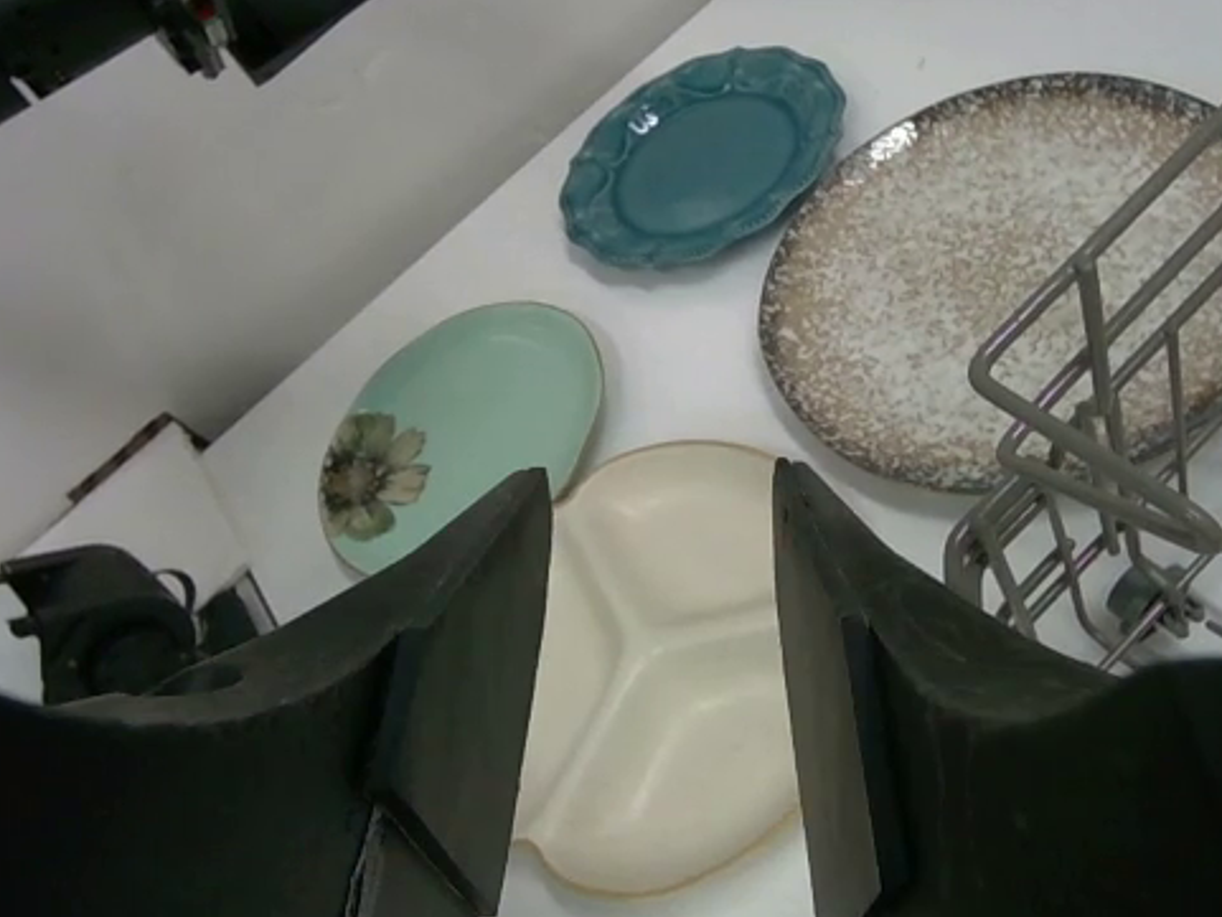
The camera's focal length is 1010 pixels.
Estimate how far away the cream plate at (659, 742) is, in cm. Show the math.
Real size ≈ 20.4 cm
Edges: (631, 454), (662, 890)
Size in pixels = √((662 − 631)² + (890 − 454)²) = 437 px
Depth = focal length × real size / size in pixels = 1010 × 20.4 / 437 = 47.1 cm
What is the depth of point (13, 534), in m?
0.738
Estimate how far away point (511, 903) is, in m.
0.436
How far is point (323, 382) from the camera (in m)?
0.728
